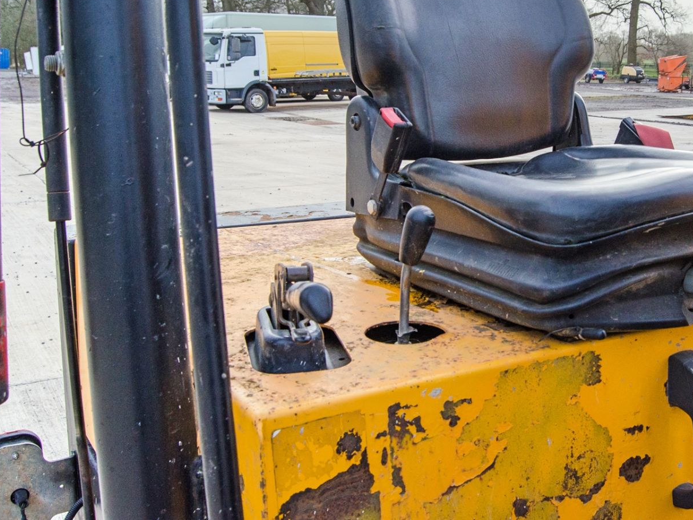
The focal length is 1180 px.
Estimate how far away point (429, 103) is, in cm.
177.8
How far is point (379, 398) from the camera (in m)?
1.183
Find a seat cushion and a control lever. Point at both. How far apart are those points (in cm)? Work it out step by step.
Seat cushion: pixel (603, 188), depth ~ 137.5 cm
Control lever: pixel (410, 260), depth ~ 129.9 cm
Difference in the image plane ~ 23.0 cm
Depth difference = 137.5 - 129.9 = 7.6 cm
Straight-line distance = sqrt(difference in the image plane**2 + depth difference**2) = sqrt(23.0**2 + 7.6**2) = 24.2 cm
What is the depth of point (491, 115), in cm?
185.2
